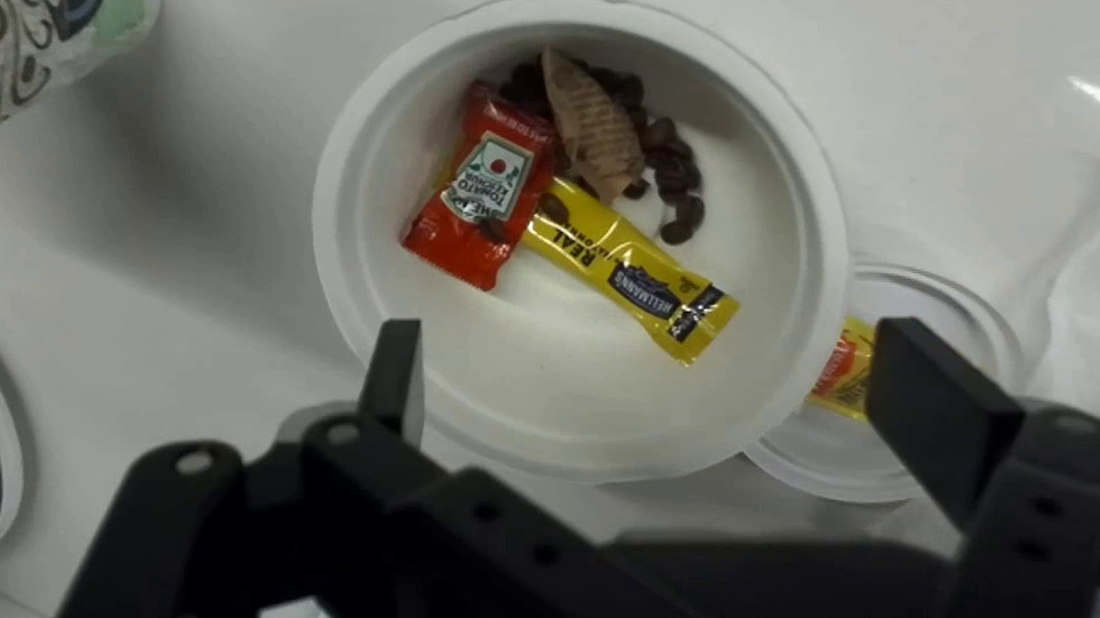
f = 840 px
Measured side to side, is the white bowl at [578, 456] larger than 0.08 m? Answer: yes
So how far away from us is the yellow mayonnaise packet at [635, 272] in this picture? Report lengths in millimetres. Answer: Maybe 258 mm.
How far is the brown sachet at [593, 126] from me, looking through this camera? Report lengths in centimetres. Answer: 24.0 cm from the camera.
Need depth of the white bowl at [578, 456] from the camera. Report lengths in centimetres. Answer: It's roughly 25.5 cm from the lens.
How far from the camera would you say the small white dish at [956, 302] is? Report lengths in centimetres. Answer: Approximately 25.2 cm.
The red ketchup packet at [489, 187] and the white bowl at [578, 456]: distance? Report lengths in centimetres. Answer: That's roughly 8.6 cm.
